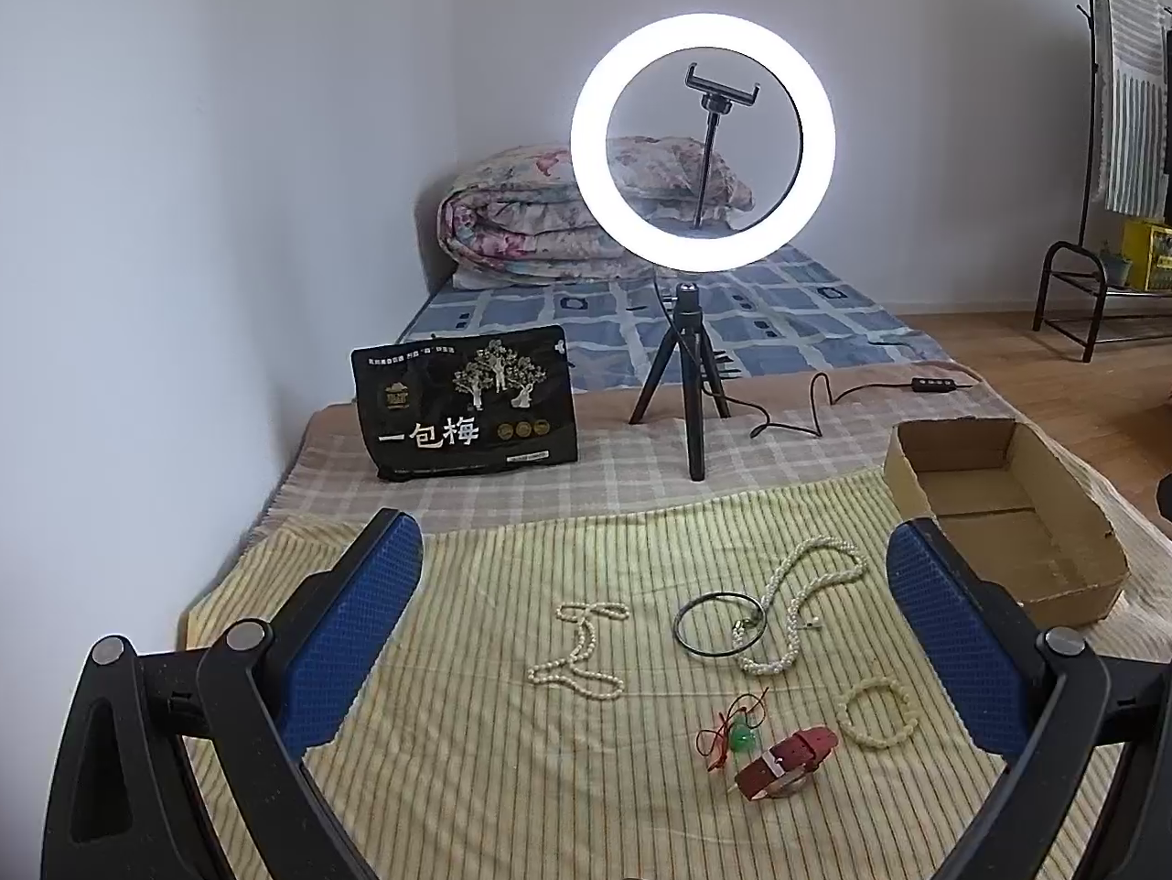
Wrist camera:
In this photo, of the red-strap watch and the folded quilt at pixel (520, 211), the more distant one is the folded quilt.
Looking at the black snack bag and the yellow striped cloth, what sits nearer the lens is the yellow striped cloth.
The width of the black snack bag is 149 mm.
